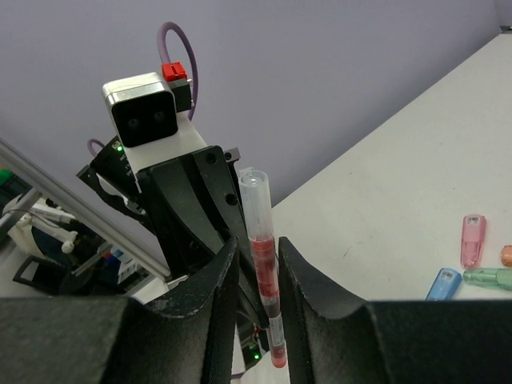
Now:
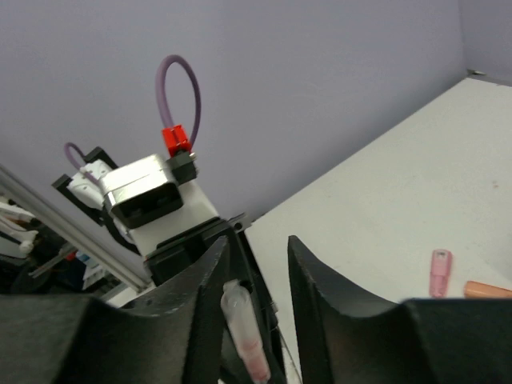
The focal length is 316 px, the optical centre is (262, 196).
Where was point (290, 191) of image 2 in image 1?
[311, 173]
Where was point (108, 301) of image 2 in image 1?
[139, 293]
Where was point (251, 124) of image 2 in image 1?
[264, 104]
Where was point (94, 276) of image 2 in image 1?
[127, 271]
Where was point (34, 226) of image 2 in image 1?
[72, 226]
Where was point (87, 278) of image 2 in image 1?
[121, 273]
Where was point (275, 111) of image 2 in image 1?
[288, 89]
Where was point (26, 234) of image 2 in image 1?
[67, 235]
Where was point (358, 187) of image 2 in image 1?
[381, 161]
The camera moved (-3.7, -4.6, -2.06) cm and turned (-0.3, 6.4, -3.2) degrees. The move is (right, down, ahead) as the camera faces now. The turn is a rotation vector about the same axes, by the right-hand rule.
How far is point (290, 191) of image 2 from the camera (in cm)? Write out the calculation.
Same point in image 1: (311, 173)
Lens distortion: small
Without the rotation = (311, 173) rotated by (0.3, -6.4, 3.2) degrees = (277, 173)
Parallax in y = 173 − 191 = -18 px
Pixels from centre = 173 − 196 = -23 px
Depth = (focal length × move down − pixels from centre × move ahead) / parallax = (316 × (-4.6) − (-23) × (-2.06)) / (-18) = (-1453.6 − 47.38) / (-18) = -1500.98 / (-18) = 83.4 cm
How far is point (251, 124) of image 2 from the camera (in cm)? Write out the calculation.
Same point in image 1: (264, 104)
Lens distortion: small
Without the rotation = (264, 104) rotated by (0.3, -6.4, 3.2) degrees = (234, 101)
Parallax in y = 101 − 124 = -23 px
Pixels from centre = 101 − 196 = -95 px
Depth = (focal length × move down − pixels from centre × move ahead) / parallax = (316 × (-4.6) − (-95) × (-2.06)) / (-23) = (-1453.6 − 195.7) / (-23) = -1649.3 / (-23) = 71.7 cm
